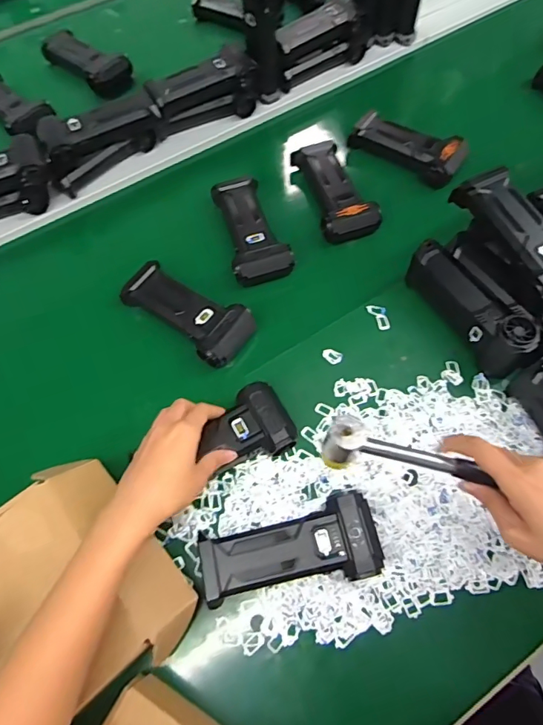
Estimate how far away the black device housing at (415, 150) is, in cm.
64.1
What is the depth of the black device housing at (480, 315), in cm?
49.2
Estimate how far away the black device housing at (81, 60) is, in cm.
76.0
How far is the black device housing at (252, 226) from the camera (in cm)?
58.4
